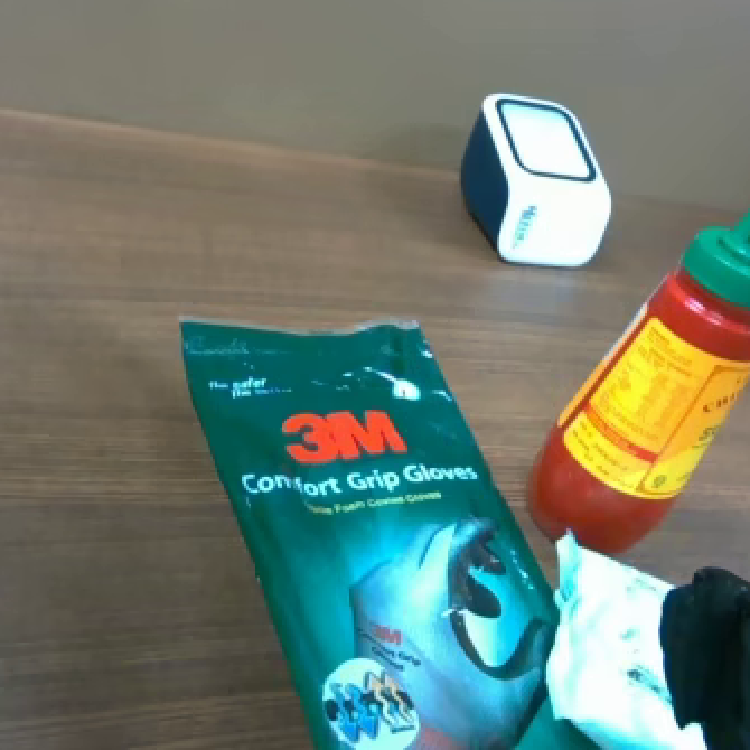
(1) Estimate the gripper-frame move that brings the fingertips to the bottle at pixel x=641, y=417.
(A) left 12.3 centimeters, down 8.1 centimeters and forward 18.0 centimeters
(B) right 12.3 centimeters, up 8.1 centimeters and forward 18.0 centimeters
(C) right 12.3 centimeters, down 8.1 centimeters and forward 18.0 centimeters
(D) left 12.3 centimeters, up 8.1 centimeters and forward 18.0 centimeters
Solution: (C) right 12.3 centimeters, down 8.1 centimeters and forward 18.0 centimeters
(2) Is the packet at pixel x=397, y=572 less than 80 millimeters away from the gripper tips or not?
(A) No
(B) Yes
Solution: (A) No
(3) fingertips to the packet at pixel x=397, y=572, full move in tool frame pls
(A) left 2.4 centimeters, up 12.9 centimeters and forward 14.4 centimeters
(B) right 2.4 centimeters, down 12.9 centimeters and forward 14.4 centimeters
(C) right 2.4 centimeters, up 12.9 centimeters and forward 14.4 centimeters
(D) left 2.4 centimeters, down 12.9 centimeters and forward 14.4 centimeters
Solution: (B) right 2.4 centimeters, down 12.9 centimeters and forward 14.4 centimeters
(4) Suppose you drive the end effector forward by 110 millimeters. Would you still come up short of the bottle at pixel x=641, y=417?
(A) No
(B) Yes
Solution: (B) Yes
